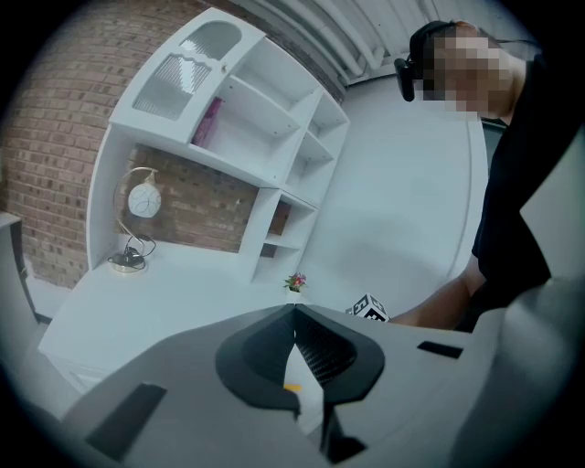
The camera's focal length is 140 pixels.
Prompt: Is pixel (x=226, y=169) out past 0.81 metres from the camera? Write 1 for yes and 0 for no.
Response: 0

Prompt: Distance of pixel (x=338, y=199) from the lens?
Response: ~0.944 metres

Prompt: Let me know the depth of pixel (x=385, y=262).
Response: ~0.658 metres

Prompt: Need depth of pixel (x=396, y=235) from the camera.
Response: ~0.641 metres

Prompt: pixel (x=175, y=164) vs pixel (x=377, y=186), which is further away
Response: Pixel (x=377, y=186)

